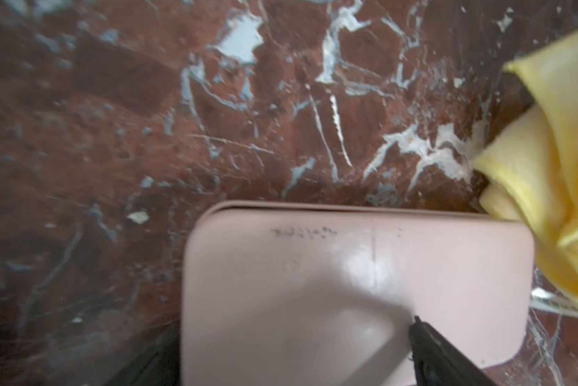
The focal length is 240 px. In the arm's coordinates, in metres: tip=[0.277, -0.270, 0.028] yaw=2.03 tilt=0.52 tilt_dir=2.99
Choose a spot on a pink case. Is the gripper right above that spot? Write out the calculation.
Pink case: at (308, 286)
Going straight down, the gripper lands at: (300, 336)
Error right in the picture ≈ -0.001 m
Error up in the picture ≈ 0.025 m
Picture right, in the arm's axes = (cos(yaw), sin(yaw)) = (cos(2.03), sin(2.03)) = (-0.443, 0.896)
Picture up, in the arm's axes = (-sin(yaw), cos(yaw)) = (-0.896, -0.443)
Move = error right × picture right + error up × picture up = -0.001 × (-0.443, 0.896) + 0.025 × (-0.896, -0.443) = (-0.022, -0.012) m
Goal = tip + move = (0.277, -0.270) + (-0.022, -0.012) = (0.255, -0.282) m
Length of the move = √((-0.022)² + (-0.012)²) = 0.025 m
Lined up (within 0.02 m)? 0.025 ≥ 0.02, so no
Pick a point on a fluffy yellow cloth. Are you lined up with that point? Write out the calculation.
Fluffy yellow cloth: at (557, 165)
Going straight down, the gripper lands at: (300, 336)
Error right in the picture ≈ 0.120 m
Error up in the picture ≈ 0.066 m
Picture right, in the arm's axes = (cos(yaw), sin(yaw)) = (cos(2.03), sin(2.03)) = (-0.443, 0.896)
Picture up, in the arm's axes = (-sin(yaw), cos(yaw)) = (-0.896, -0.443)
Move = error right × picture right + error up × picture up = 0.120 × (-0.443, 0.896) + 0.066 × (-0.896, -0.443) = (-0.112, 0.078) m
Goal = tip + move = (0.277, -0.270) + (-0.112, 0.078) = (0.165, -0.192) m
Length of the move = √((-0.112)² + 0.078²) = 0.136 m
Lined up (within 0.02 m)? 0.136 ≥ 0.02, so no
